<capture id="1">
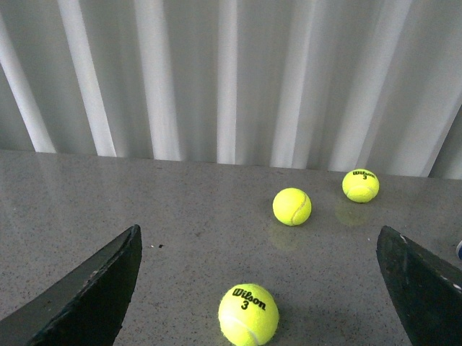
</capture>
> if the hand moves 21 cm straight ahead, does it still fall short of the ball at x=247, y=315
no
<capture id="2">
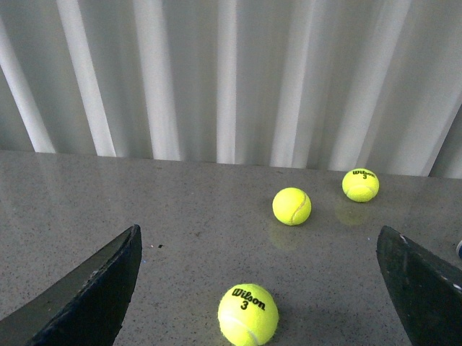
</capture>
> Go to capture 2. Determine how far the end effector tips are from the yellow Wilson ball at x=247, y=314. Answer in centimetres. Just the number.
23.7
